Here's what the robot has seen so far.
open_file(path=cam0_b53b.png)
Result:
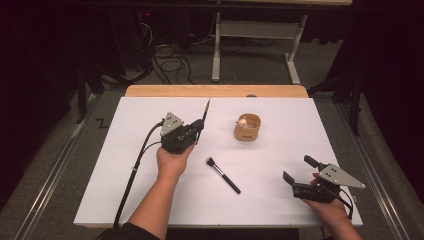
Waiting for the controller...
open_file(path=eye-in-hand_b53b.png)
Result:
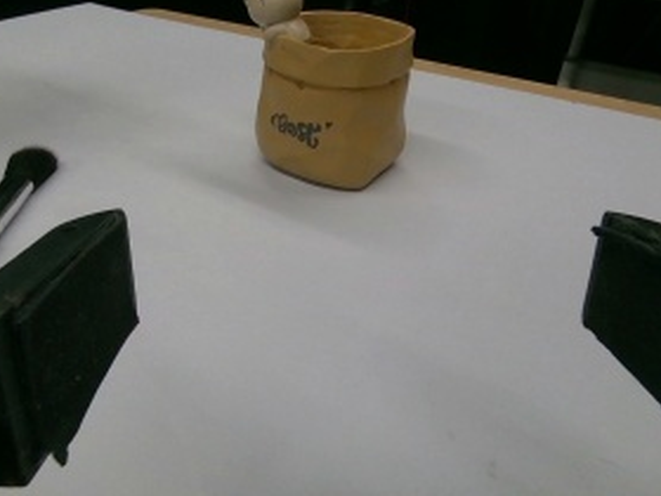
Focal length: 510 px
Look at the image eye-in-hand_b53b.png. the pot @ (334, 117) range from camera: 26 cm
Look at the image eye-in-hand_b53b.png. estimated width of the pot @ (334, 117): 8 cm
